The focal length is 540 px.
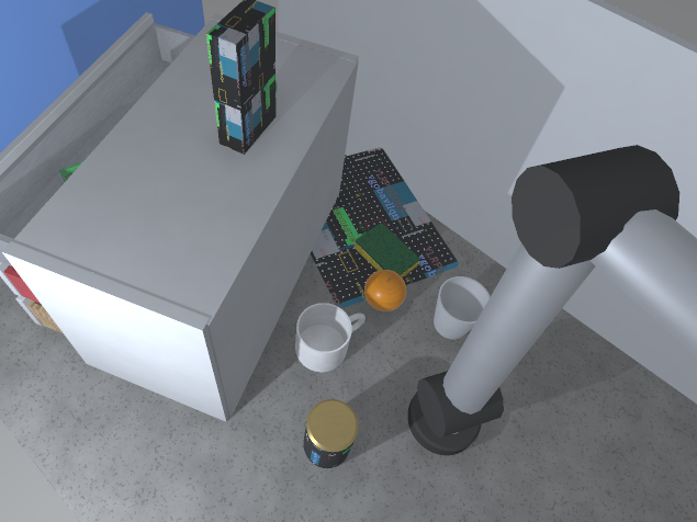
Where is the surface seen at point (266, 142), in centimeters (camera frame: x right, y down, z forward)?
(-11.4, -16.6, 74.5)

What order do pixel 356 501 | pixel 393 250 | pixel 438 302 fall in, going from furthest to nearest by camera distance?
pixel 393 250
pixel 438 302
pixel 356 501

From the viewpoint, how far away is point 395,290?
37.51 inches

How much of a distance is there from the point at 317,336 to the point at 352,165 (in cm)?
42.2

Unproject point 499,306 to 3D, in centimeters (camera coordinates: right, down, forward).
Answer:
(15.9, 4.8, 57.7)

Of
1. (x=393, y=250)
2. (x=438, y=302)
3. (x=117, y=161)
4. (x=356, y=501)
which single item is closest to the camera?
(x=117, y=161)

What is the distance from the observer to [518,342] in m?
0.597

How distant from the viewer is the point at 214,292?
0.610 meters

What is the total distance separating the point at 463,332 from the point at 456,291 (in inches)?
2.96

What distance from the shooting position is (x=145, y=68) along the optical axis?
930 mm

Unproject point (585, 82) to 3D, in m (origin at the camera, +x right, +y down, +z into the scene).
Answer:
(0.451, -0.340, 1.039)

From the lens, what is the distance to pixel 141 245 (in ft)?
2.076

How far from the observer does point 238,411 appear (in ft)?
2.867

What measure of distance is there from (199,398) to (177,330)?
9.36 inches

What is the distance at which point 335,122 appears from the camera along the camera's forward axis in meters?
0.856

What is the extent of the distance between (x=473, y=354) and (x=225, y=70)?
0.447 metres

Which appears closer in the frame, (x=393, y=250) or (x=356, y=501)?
(x=356, y=501)

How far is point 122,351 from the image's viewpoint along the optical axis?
755 millimetres

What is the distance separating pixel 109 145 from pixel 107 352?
0.302m

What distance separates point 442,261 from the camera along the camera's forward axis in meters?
1.077

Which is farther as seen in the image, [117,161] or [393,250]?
[393,250]

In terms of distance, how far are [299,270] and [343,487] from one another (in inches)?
14.80
